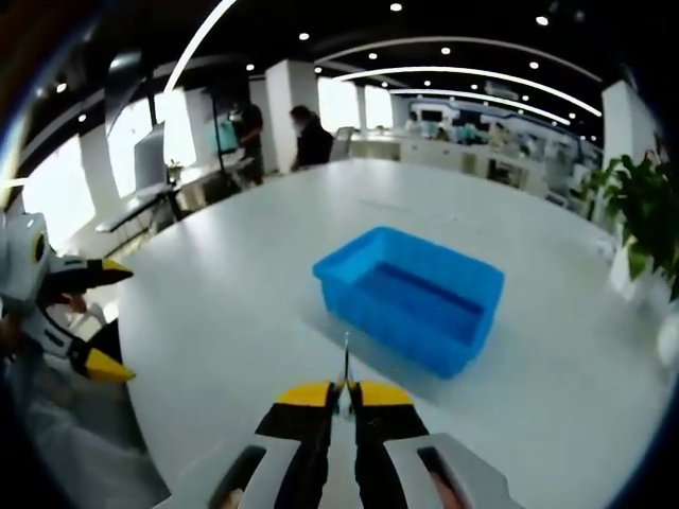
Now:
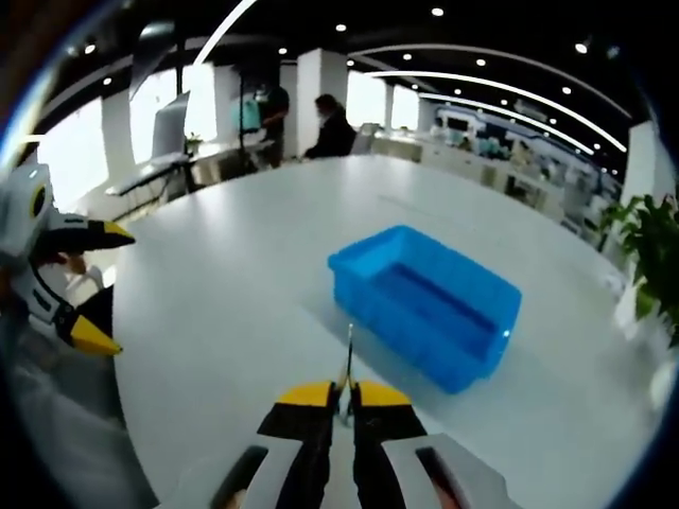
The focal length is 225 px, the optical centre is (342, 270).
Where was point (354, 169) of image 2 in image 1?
[334, 175]
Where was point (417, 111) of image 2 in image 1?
[390, 109]
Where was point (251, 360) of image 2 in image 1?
[254, 371]
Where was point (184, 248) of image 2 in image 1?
[178, 276]
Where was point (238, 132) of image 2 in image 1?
[216, 153]
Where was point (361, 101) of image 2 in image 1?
[334, 106]
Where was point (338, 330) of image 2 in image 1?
[333, 335]
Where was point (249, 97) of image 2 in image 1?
[223, 117]
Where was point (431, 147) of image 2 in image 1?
[408, 143]
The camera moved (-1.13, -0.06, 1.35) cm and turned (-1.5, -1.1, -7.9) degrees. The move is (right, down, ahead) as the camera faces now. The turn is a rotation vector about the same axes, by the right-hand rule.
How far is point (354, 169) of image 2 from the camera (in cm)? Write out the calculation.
Same point in image 1: (334, 175)
Lens distortion: too large to triangulate
Estimated depth ≈ 72.6 cm
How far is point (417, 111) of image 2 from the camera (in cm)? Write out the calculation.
Same point in image 1: (390, 109)
Lens distortion: too large to triangulate
Estimated depth ≈ 484.9 cm
